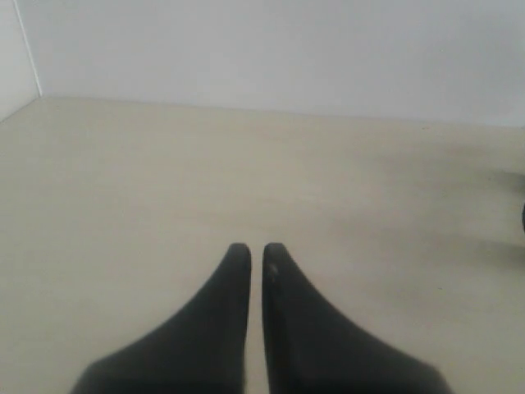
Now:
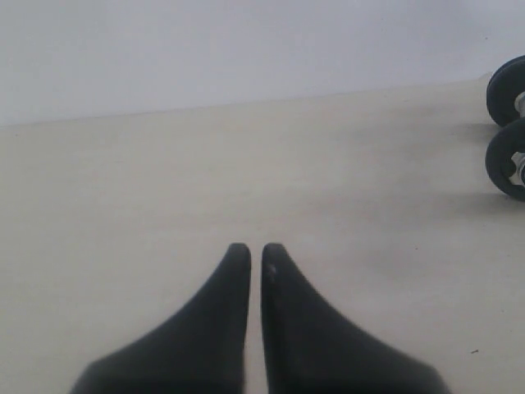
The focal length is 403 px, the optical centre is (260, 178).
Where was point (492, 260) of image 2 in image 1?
[514, 317]
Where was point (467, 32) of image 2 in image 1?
[519, 79]
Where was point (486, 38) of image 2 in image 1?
out of view
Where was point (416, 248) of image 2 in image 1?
[436, 289]
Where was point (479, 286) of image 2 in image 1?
[497, 341]
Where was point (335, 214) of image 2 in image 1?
[358, 238]
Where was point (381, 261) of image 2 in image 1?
[399, 295]
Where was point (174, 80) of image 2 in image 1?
[216, 74]
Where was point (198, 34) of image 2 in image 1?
[249, 33]
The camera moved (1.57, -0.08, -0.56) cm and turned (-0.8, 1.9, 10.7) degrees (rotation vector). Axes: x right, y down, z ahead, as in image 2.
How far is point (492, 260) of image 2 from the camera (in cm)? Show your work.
Match in image 1: (514, 317)
Lens distortion: small
Corrected for the turn = (514, 317) rotated by (0.8, -1.9, -10.7) degrees = (515, 261)
Disparity in x = 515 − 492 = 23 px
Pixels from centre = 515 − 260 = 255 px
Depth = (focal length × move right − pixels from centre × move ahead) ÷ disparity = (403 × 1.57 − 255 × (-0.56)) ÷ 23 = (632.71 − (-142.8)) ÷ 23 = 775.51 ÷ 23 = 33.7 cm
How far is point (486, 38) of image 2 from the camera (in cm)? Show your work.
Match in image 1: out of view, so can't triangulate
Depth by eye ≈ 62.0 cm
